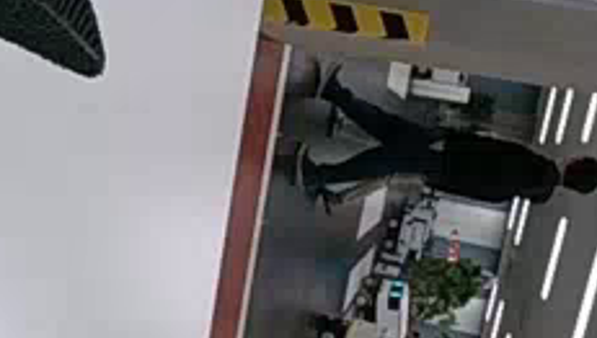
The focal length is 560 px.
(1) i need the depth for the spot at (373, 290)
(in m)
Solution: Approx. 7.710 m.
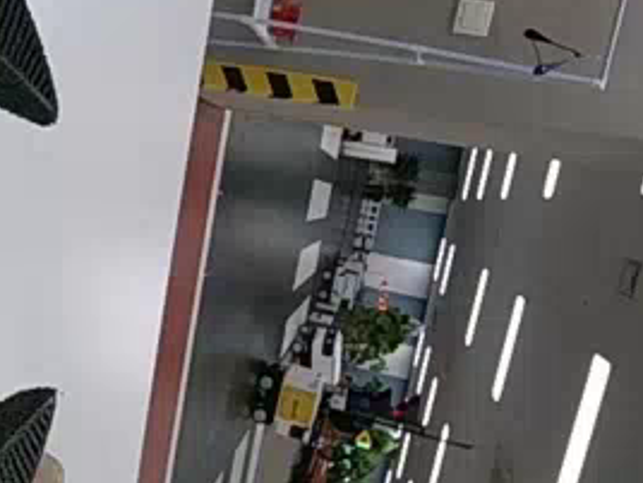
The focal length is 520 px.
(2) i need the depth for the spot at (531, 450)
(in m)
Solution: Approx. 4.852 m.
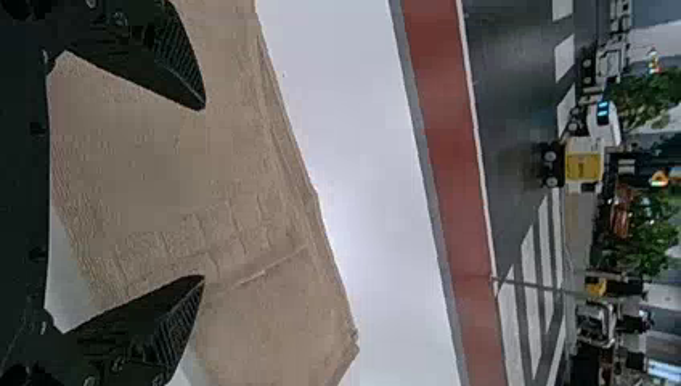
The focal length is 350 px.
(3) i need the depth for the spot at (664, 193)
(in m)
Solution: Approx. 9.332 m.
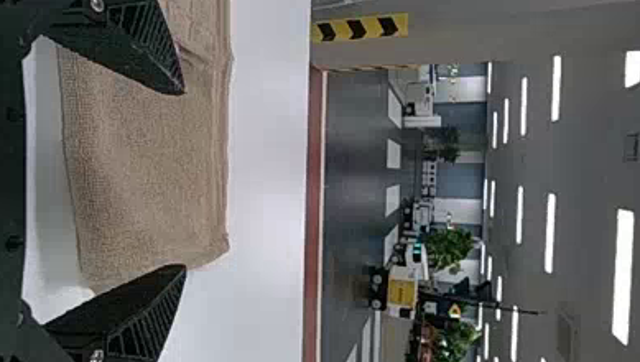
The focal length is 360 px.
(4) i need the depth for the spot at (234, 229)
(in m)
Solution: Approx. 0.418 m.
